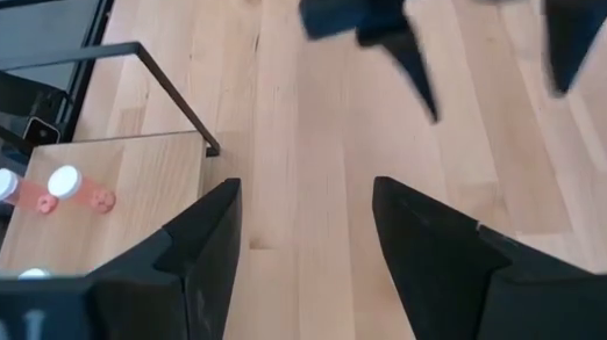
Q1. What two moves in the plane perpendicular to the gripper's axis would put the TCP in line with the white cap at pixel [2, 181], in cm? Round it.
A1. Left: 25 cm and down: 10 cm.

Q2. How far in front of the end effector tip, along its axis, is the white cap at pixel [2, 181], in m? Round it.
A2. 0.19 m.

